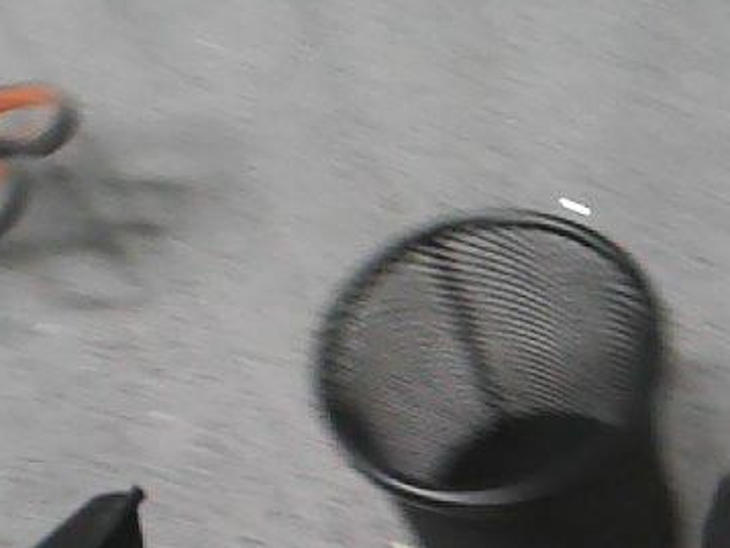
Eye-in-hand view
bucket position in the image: column 502, row 420
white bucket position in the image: not found
